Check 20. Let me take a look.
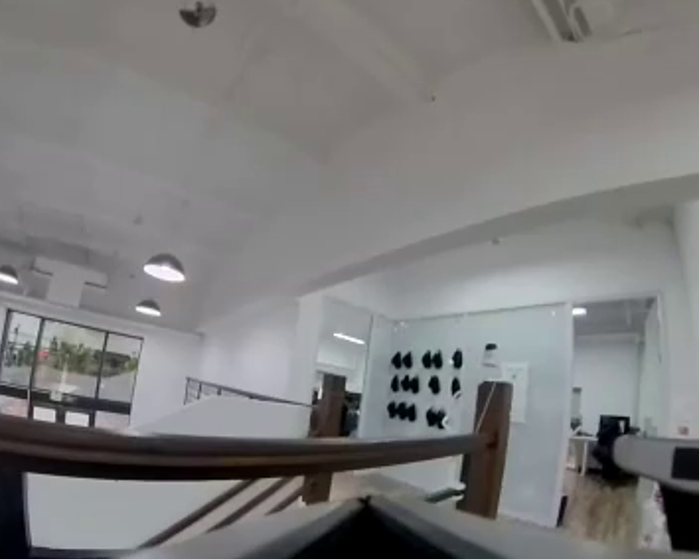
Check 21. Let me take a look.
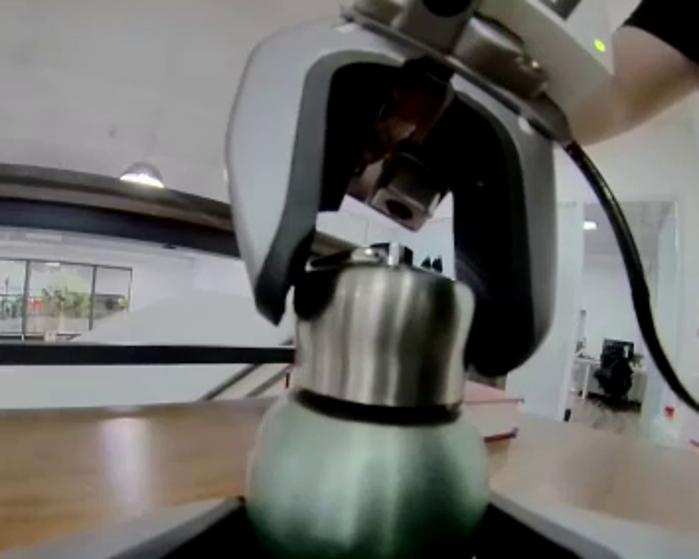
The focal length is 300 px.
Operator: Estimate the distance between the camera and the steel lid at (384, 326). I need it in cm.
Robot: 8
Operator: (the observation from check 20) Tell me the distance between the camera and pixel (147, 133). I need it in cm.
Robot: 267
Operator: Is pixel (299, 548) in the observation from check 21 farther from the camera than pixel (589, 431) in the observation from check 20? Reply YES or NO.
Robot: NO.
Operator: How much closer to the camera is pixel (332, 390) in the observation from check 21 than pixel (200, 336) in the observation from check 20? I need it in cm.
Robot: 486
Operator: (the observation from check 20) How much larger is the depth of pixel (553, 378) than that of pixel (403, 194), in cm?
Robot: 39
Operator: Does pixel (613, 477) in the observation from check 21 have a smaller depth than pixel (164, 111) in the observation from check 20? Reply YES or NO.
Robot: YES.
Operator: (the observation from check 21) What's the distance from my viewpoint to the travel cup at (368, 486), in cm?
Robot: 6
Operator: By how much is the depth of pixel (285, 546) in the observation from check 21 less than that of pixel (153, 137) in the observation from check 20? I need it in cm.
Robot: 267
